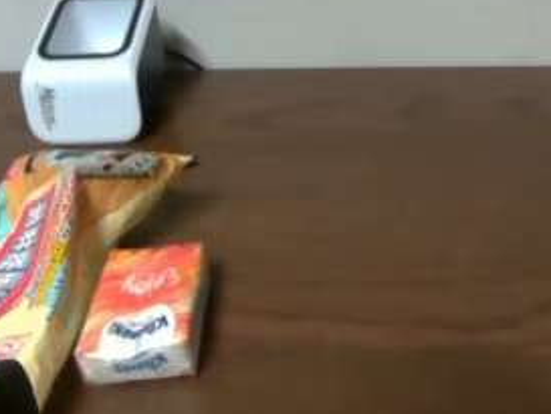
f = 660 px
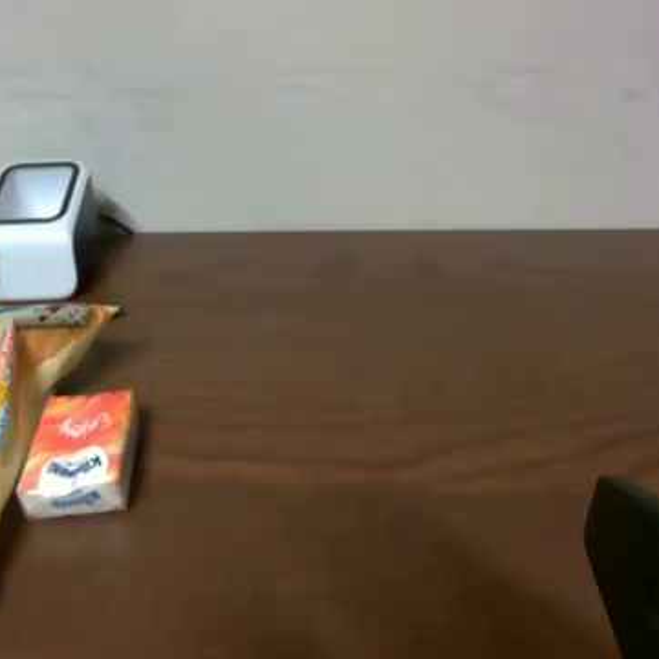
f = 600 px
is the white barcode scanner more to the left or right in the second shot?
Left
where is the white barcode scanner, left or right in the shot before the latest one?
Left
